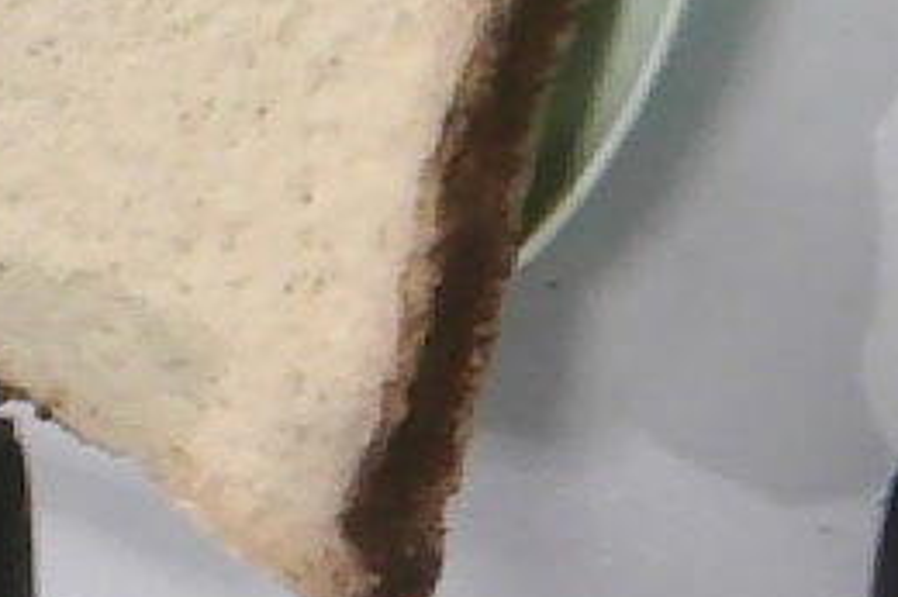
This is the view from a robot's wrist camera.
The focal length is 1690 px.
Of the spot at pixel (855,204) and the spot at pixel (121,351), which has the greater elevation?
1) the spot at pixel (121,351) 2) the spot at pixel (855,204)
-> 1)
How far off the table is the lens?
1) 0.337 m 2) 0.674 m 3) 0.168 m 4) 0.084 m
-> 3)
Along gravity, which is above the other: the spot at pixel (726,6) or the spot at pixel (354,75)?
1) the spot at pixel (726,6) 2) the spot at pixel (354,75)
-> 2)
